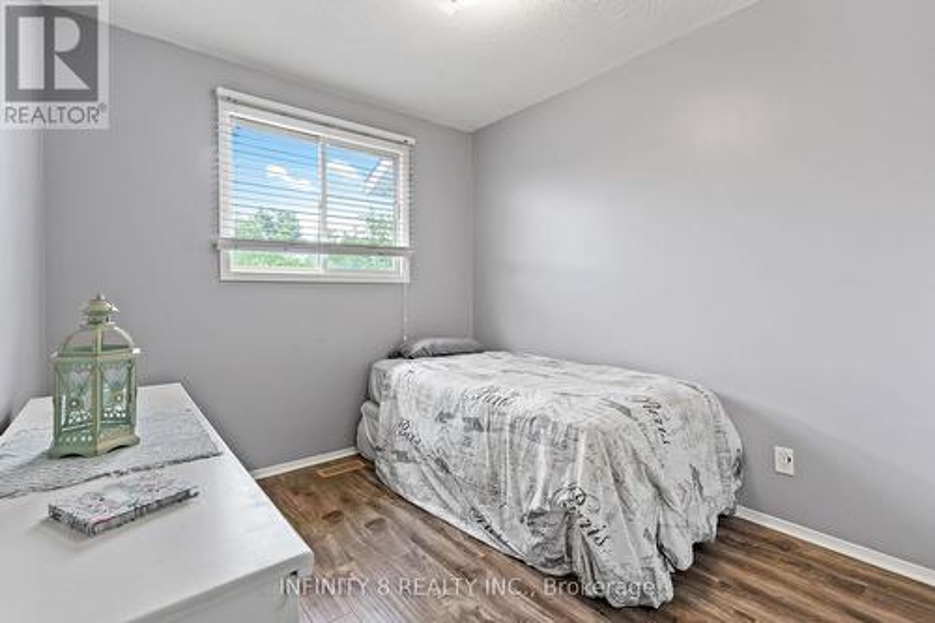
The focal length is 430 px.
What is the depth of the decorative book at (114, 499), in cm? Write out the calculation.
Edge pixels: (58, 523), (184, 481)
True span ~ 24.2 cm
Apparent span = sqrt((184 - 58)**2 + (523 - 481)**2) = 133 px
Distance from the camera = focal length * true span / apparent span = 430 * 24.2 / 133 = 78.2 cm
